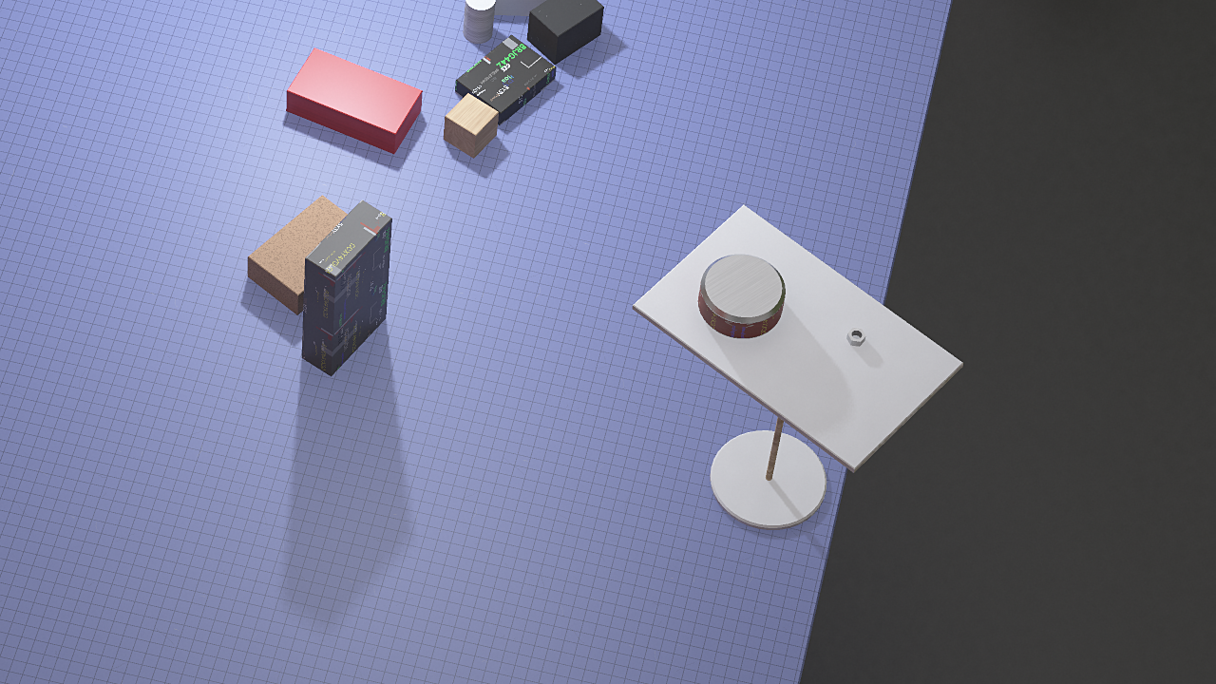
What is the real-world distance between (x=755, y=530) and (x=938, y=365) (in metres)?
0.31

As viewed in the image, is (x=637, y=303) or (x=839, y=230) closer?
(x=637, y=303)

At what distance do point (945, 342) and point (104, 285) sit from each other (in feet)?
4.72

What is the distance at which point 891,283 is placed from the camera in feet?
17.98

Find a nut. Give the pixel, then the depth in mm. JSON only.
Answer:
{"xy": [856, 332], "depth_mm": 4088}

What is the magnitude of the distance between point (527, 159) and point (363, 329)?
0.31 meters

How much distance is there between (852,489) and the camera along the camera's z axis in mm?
5283

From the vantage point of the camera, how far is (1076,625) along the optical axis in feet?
17.03

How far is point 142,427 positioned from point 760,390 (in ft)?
2.23

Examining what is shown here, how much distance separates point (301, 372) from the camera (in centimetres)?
433.7

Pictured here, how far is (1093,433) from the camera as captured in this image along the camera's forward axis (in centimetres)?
536.4

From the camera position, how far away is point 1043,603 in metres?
5.21

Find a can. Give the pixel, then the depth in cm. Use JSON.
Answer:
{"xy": [741, 296], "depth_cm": 406.4}

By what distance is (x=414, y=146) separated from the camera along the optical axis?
4.53 meters

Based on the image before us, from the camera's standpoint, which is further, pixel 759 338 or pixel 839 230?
pixel 839 230

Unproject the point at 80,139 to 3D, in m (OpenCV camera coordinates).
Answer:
(-0.578, -0.222, 4.494)

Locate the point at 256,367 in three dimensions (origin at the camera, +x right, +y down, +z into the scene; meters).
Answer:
(-0.371, 0.027, 4.337)

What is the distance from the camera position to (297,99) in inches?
177.66
